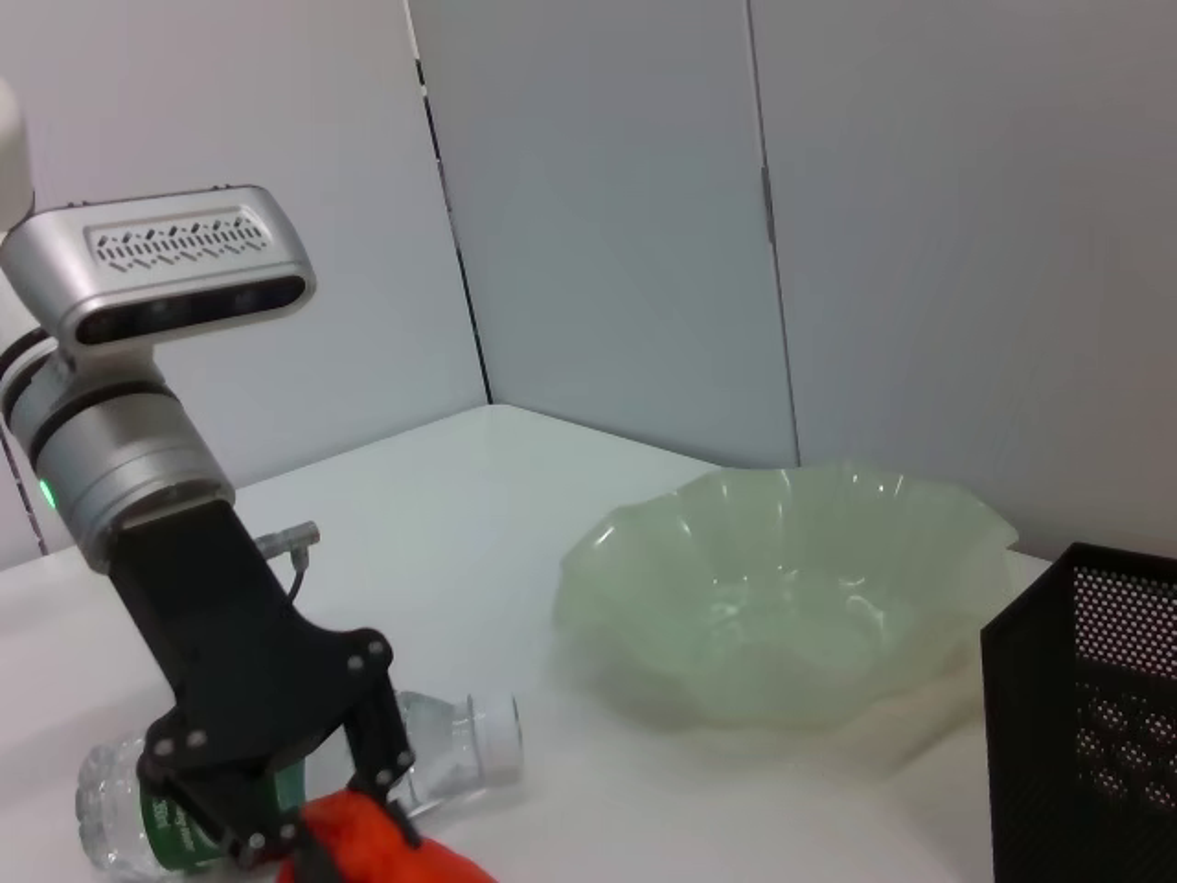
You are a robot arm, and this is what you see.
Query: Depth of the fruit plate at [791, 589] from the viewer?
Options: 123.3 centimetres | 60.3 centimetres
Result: 60.3 centimetres
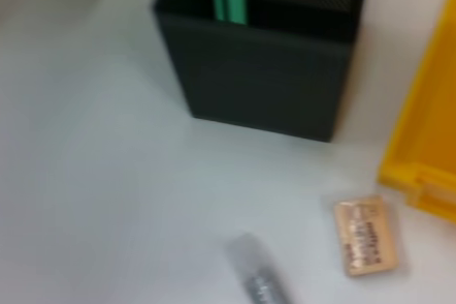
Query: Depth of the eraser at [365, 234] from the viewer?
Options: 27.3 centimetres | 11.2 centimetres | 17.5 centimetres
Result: 27.3 centimetres
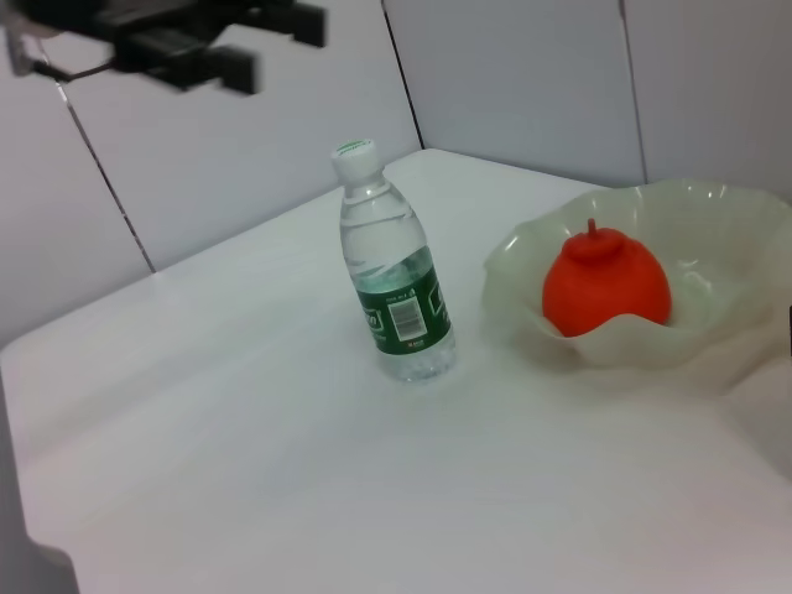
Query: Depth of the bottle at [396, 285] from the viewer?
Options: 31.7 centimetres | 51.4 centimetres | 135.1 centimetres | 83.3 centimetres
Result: 51.4 centimetres
